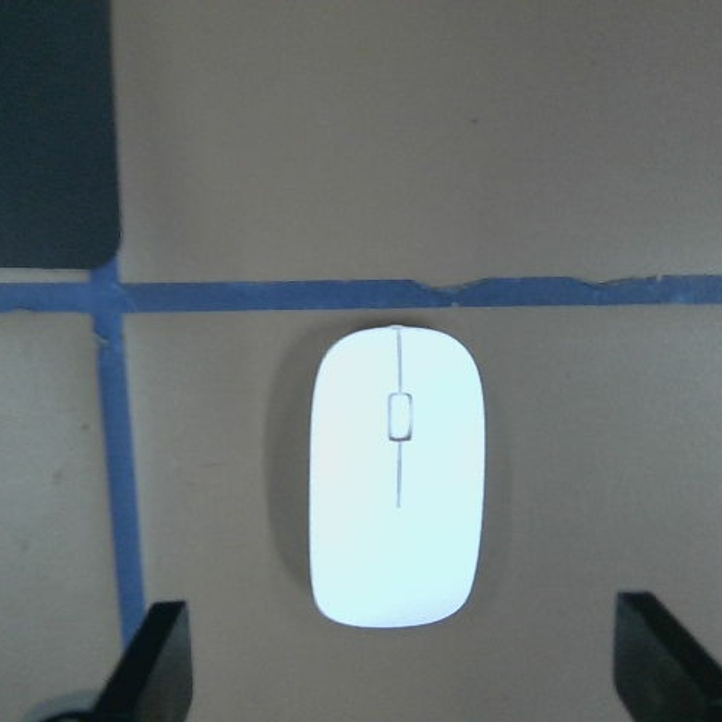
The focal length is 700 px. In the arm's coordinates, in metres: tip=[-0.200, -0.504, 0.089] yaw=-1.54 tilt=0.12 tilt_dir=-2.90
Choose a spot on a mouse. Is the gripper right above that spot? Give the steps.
Mouse: pixel (397, 498)
Spot straight below the gripper: (378, 497)
Error right in the picture ≈ 0.006 m
Error up in the picture ≈ 0.000 m
Picture right, in the arm's axes = (cos(yaw), sin(yaw)) = (cos(-1.54), sin(-1.54)) = (0.031, -1.000)
Picture up, in the arm's axes = (-sin(yaw), cos(yaw)) = (1.000, 0.031)
Move = error right × picture right + error up × picture up = 0.006 × (0.031, -1.000) + 0.000 × (1.000, 0.031) = (0.000, -0.006) m
Target = tip + move = (-0.200, -0.504) + (0.000, -0.006) = (-0.200, -0.510) m
Length of the move = √(0.000² + (-0.006)²) = 0.006 m
Lined up (within 0.02 m)? 0.006 < 0.02, so yes
